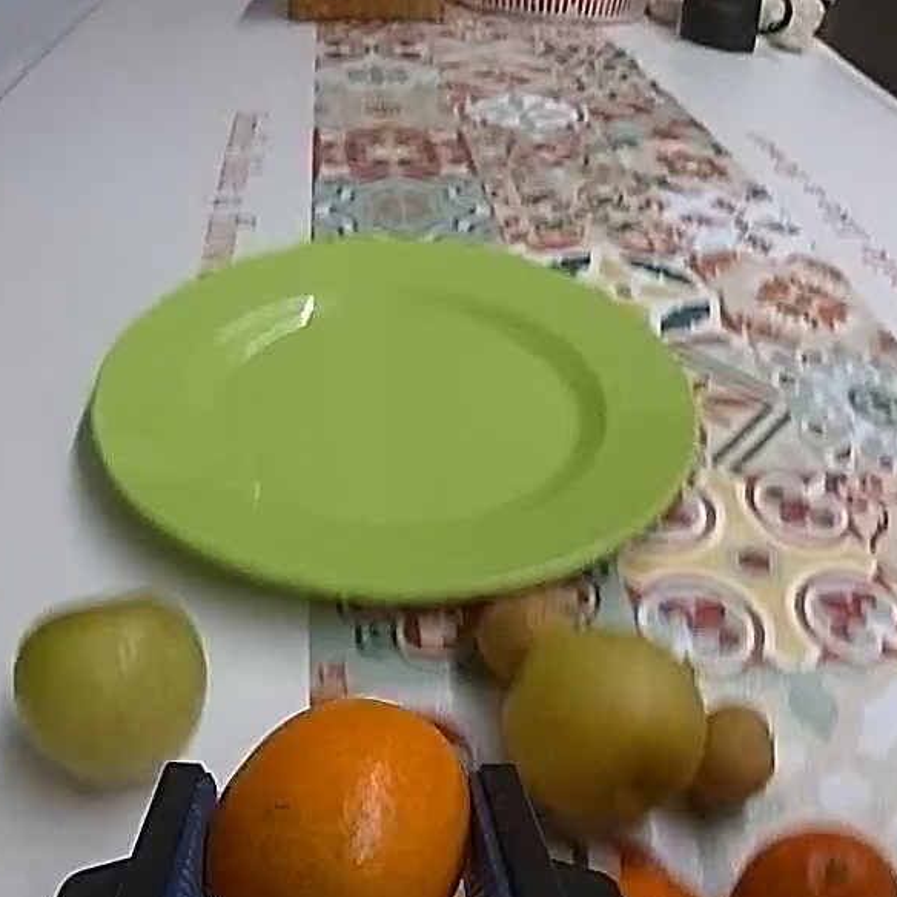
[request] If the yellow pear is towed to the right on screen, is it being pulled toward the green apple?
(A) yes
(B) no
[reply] B
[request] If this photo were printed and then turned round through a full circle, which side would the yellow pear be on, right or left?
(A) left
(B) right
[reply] B
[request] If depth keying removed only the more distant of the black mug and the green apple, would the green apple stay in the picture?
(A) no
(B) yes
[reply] B
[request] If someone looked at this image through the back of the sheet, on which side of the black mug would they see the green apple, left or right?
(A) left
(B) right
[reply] B
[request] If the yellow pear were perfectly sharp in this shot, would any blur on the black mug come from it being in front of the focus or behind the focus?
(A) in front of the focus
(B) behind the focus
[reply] B
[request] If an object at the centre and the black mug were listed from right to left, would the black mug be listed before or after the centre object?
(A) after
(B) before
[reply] B
